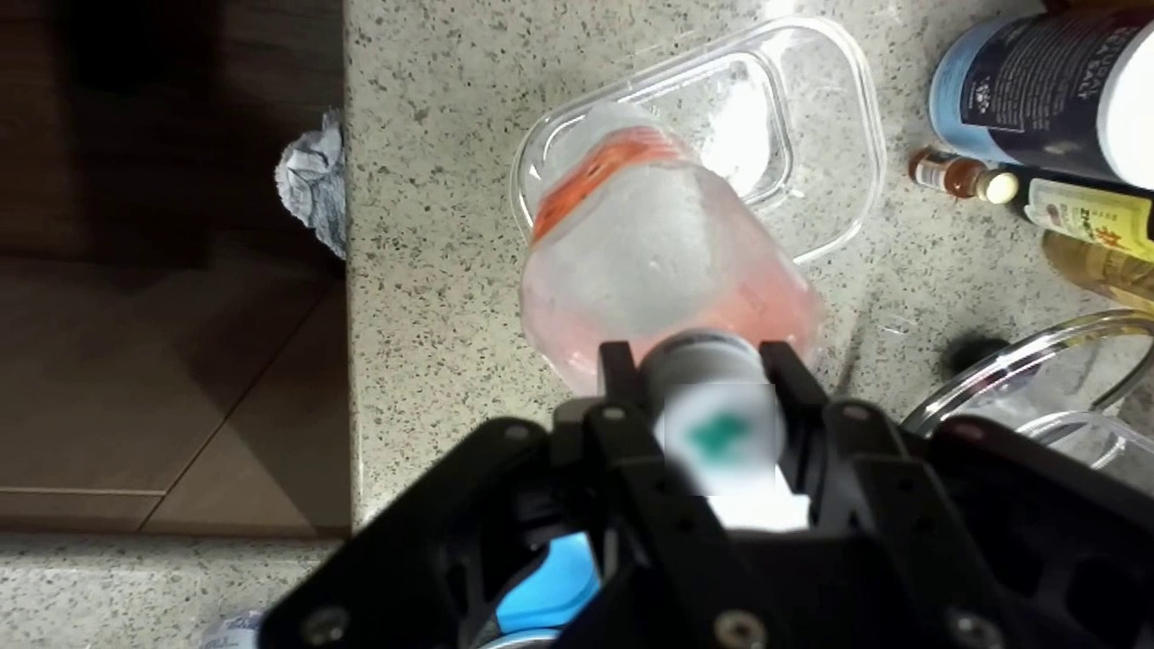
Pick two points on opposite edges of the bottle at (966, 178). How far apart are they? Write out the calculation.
Physical size: about 7.0 cm
Edges: (910, 164), (1016, 191)
Size in the image = sqrt((1016 - 910)^2 + (191 - 164)^2) = 109 px
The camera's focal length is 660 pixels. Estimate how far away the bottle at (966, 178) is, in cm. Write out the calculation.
Distance = focal length * physical size / size in the image = 660 * 7.0 / 109 = 42.4 cm
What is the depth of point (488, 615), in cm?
11.0
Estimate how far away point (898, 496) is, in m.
0.097
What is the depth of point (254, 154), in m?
1.200
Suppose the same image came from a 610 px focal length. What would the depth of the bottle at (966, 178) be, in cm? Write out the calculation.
Distance = focal length * physical size / size in the image = 610 * 7.0 / 109 = 39.2 cm
